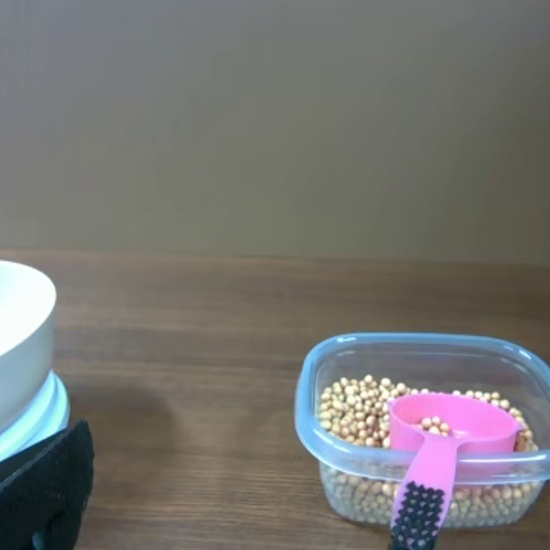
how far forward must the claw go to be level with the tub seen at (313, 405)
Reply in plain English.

Along where the gripper points, the separation between its tips and the tub seen at (313, 405) is 0.155 m.

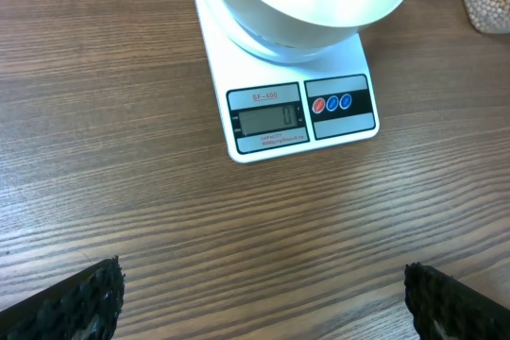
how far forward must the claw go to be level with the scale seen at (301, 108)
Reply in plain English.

Along where the gripper points, the separation between its tips and the scale seen at (301, 108) is 0.203 m.

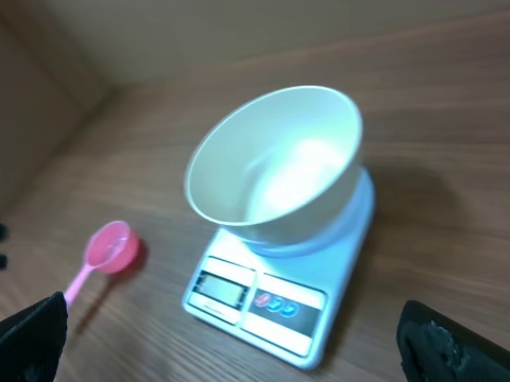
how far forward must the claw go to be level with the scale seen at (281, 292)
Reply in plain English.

Along where the gripper points, the separation between its tips and the scale seen at (281, 292) is 0.169 m.

